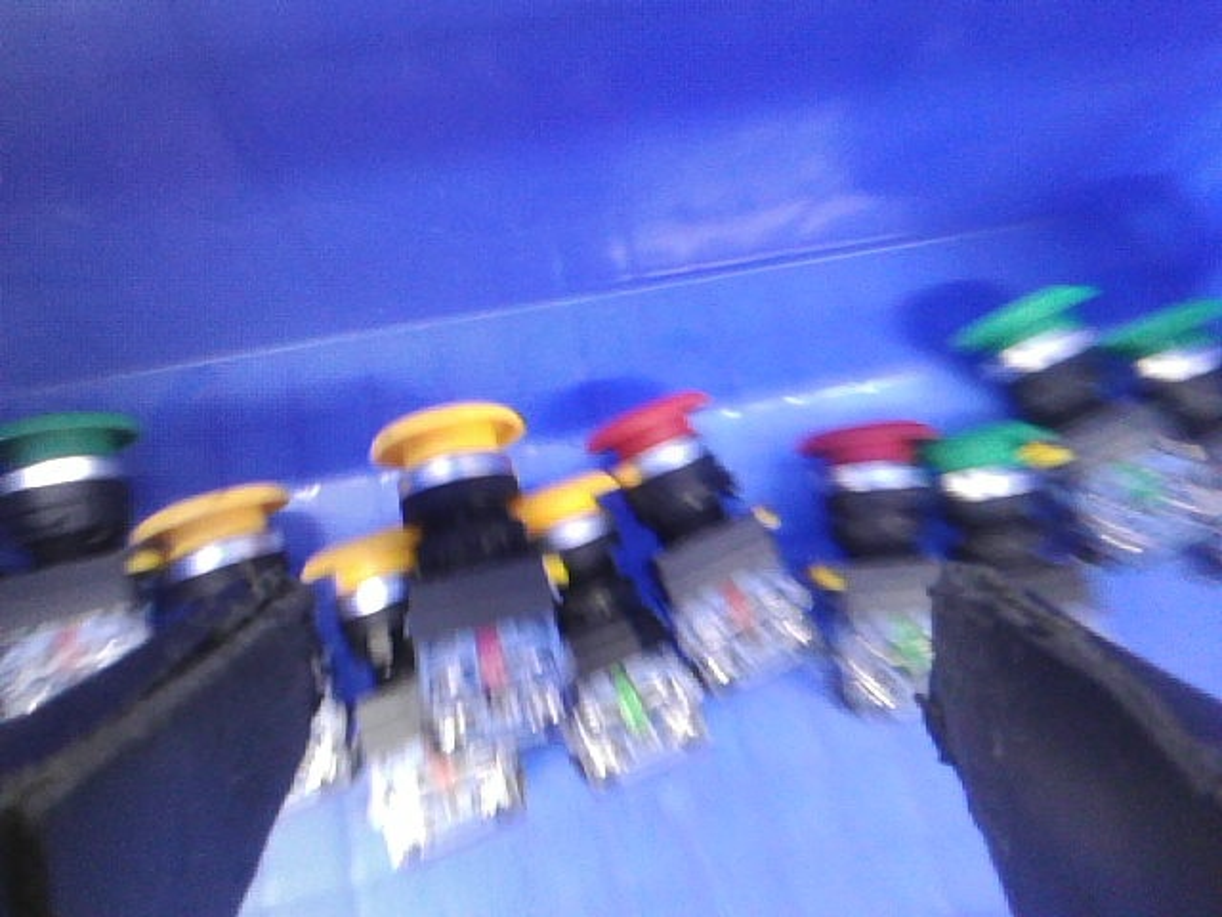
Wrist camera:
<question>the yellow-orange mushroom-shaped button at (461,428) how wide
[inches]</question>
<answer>approximately 0.5 in</answer>
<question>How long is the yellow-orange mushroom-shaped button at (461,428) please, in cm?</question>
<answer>approximately 3.6 cm</answer>
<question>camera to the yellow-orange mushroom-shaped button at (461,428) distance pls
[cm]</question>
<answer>approximately 21.8 cm</answer>
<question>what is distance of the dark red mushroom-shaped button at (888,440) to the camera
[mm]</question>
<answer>approximately 248 mm</answer>
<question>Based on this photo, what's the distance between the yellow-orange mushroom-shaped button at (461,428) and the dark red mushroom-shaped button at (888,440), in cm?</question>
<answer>approximately 11.2 cm</answer>
